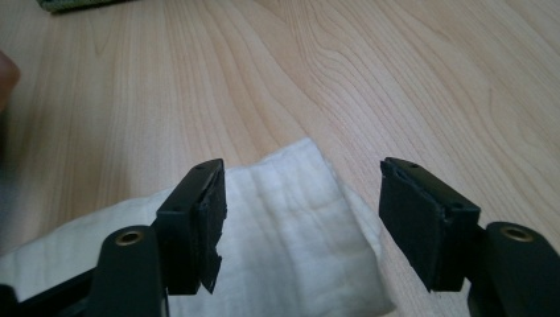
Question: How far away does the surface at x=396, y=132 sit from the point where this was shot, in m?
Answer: 0.156

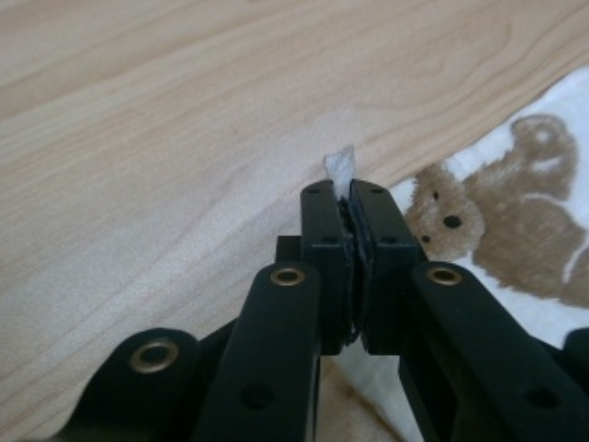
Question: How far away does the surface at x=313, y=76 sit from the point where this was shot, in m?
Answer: 0.143

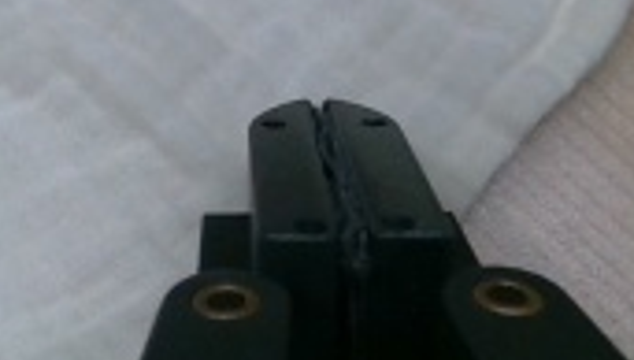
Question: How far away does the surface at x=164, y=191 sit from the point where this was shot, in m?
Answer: 0.114

